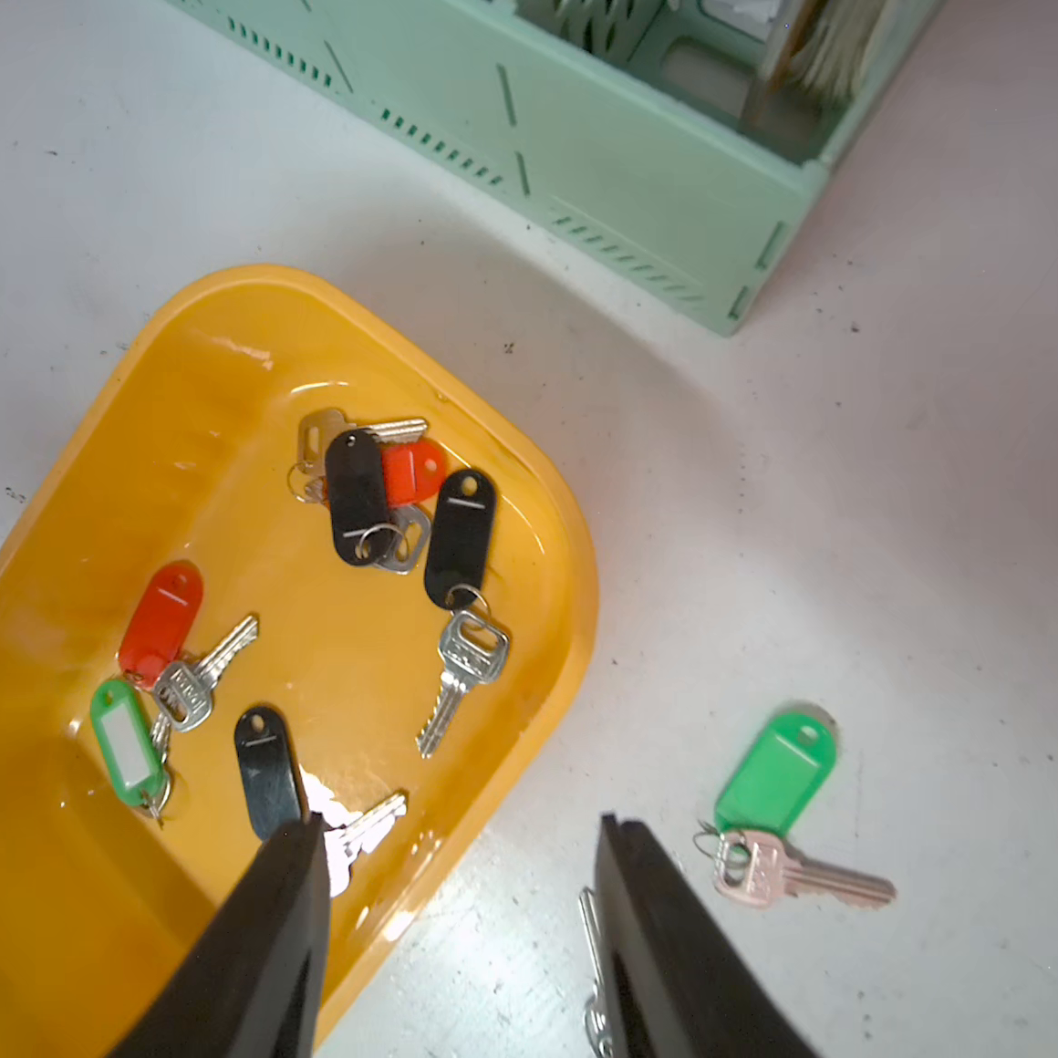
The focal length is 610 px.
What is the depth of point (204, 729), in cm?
25.0
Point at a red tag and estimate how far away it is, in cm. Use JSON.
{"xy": [171, 599], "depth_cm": 25.1}
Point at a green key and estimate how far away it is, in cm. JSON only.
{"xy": [791, 759], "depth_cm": 20.0}
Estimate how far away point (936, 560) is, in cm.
19.7
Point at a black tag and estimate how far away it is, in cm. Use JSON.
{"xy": [457, 554], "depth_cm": 22.3}
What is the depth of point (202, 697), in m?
0.25
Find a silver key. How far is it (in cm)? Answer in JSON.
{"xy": [767, 869], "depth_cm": 20.2}
